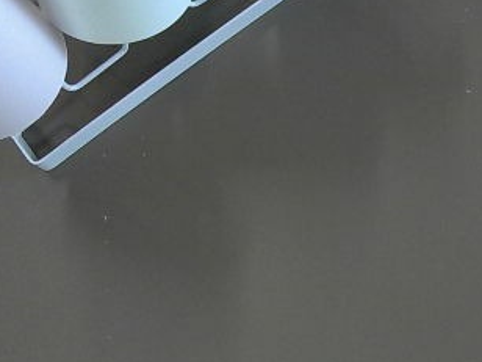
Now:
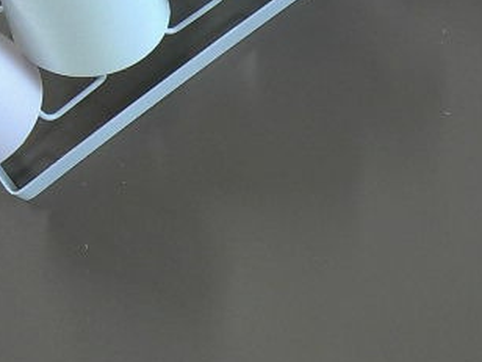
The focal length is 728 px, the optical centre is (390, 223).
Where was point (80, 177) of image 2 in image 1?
[100, 148]
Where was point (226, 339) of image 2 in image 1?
[244, 311]
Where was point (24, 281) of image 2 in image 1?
[43, 250]
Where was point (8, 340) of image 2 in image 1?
[27, 309]
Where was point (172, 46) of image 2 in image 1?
[195, 19]
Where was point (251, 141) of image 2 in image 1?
[271, 116]
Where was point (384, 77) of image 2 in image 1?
[405, 54]
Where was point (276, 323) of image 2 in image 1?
[294, 297]
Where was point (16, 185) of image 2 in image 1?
[36, 155]
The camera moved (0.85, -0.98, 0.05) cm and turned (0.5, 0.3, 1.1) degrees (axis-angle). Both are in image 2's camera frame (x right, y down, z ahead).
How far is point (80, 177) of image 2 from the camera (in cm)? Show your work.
Match in image 1: (100, 148)
Lens distortion: small
With the camera's turn undone = (100, 148) rotated by (-0.5, -0.3, -1.1) degrees = (94, 160)
Disparity in y = 160 - 177 = -17 px
Pixels from centre = 160 - 223 = -63 px
Depth = (focal length · move down - pixels from centre · move ahead) / disparity = (728 · (-0.98) - (-63) · 0.05) / (-17) = (-713.44 - (-3.15)) / (-17) = -710.29 / (-17) = 41.8 cm
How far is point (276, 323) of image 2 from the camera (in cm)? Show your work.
Match in image 1: (294, 297)
Lens distortion: small
With the camera's turn undone = (294, 297) rotated by (-0.5, -0.3, -1.1) degrees = (292, 305)
Disparity in y = 305 - 323 = -18 px
Pixels from centre = 305 - 223 = 82 px
Depth = (focal length · move down - pixels from centre · move ahead) / disparity = (728 · (-0.98) - 82 · 0.05) / (-18) = (-713.44 - 4.1) / (-18) = -717.54 / (-18) = 39.9 cm
